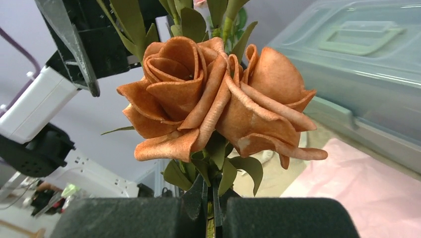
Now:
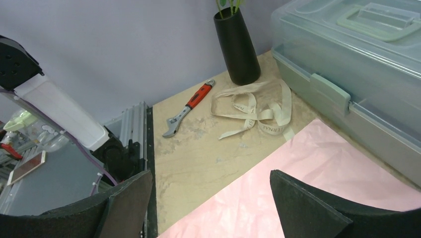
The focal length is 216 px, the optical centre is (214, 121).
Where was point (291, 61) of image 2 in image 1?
hidden
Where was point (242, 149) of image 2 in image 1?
[265, 182]
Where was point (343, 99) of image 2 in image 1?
[345, 116]
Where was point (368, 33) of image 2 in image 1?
[348, 51]
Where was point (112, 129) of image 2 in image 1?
[147, 182]
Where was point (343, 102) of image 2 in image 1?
[347, 118]
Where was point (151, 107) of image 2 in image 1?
hidden
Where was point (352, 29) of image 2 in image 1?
[333, 50]
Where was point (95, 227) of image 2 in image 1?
on the gripper
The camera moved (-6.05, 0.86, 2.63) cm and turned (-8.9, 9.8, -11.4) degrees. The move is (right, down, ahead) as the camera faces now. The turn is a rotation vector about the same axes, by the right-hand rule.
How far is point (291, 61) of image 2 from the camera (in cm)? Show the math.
Same point in image 1: hidden, so can't triangulate
Depth ≈ 48.9 cm
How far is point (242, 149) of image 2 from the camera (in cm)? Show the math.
Same point in image 1: (265, 182)
Lens distortion: small
Without the rotation = (265, 182) rotated by (8.9, -9.8, 11.4) degrees = (217, 151)
Shift in x = 217 - 242 = -25 px
Pixels from centre = 217 - 214 = 3 px
Depth = (focal length · move right - pixels from centre · move ahead) / shift = (216 · (-6.05) - 3 · 2.63) / (-25) = (-1306.8 - 7.89) / (-25) = -1314.69 / (-25) = 52.6 cm
